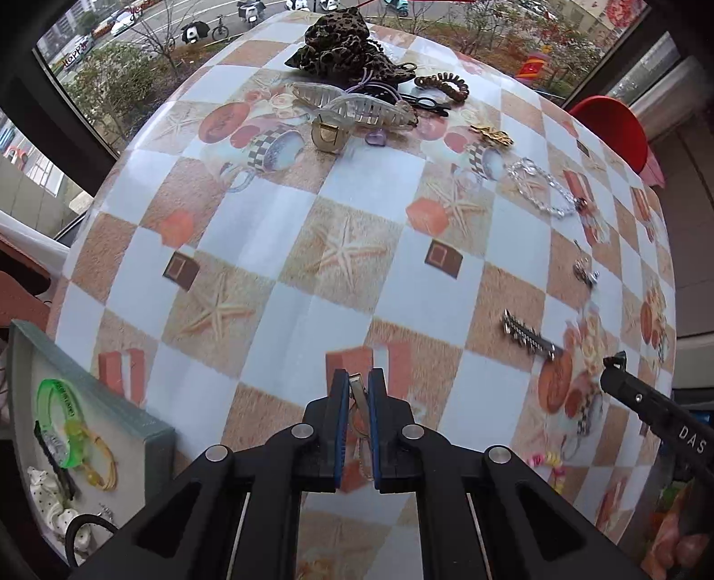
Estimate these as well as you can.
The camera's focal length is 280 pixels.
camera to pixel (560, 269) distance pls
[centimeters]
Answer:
19.4 centimeters.
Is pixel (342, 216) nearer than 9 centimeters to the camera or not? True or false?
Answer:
false
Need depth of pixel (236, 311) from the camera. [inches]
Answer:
6.3 inches or so.
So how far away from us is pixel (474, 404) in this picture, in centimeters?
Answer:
Somewhere near 16.2 centimeters.
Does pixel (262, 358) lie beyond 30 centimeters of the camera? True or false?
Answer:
false
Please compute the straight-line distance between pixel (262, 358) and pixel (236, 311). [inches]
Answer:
Looks like 1.3 inches.
